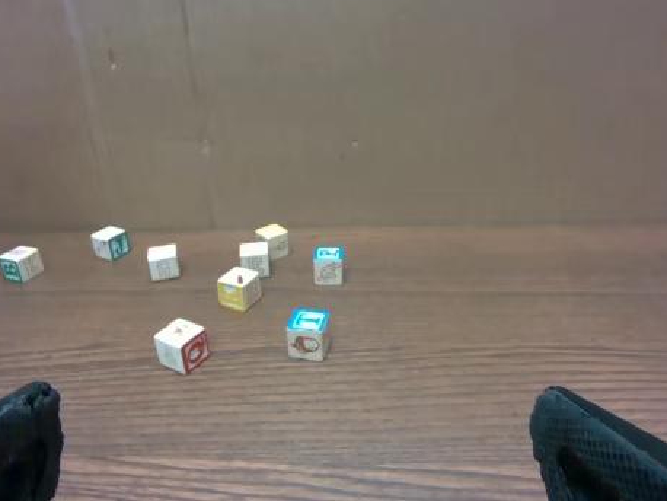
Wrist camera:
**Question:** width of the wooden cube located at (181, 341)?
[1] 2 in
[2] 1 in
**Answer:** 1

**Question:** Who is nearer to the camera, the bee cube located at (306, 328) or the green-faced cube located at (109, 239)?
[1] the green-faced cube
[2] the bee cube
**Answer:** 2

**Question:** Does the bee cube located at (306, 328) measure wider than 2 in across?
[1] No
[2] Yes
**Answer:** 1

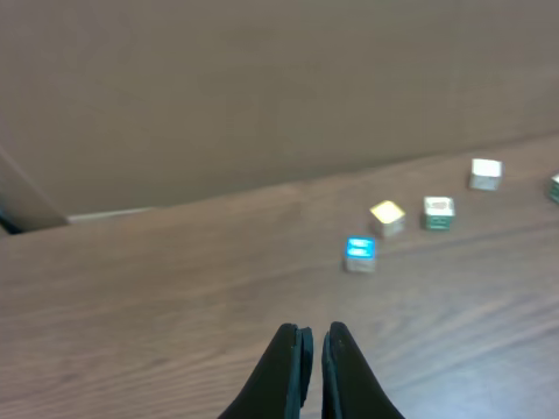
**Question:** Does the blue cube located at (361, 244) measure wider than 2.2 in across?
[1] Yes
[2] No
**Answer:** 2

